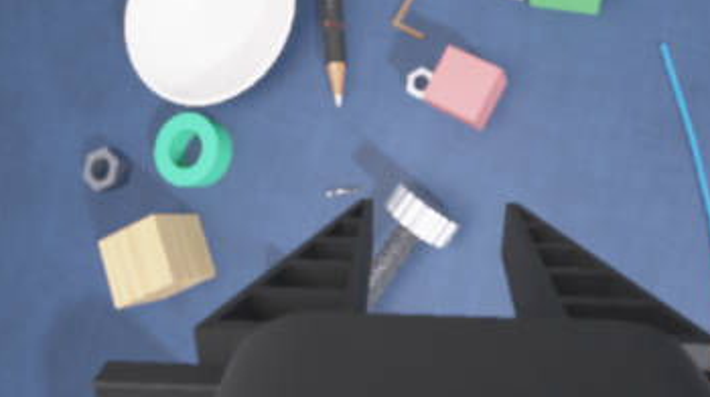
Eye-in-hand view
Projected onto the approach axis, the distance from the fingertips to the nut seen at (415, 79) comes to two hundred forty-three millimetres.
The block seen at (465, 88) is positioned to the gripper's right.
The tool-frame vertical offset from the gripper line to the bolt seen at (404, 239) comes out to one hundred seven millimetres down.
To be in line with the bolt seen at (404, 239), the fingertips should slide eleven millimetres to the left.
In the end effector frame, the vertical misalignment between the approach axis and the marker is twenty-five millimetres up.
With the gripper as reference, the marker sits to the left.
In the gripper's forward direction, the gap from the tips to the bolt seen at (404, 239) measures one hundred sixty-nine millimetres.
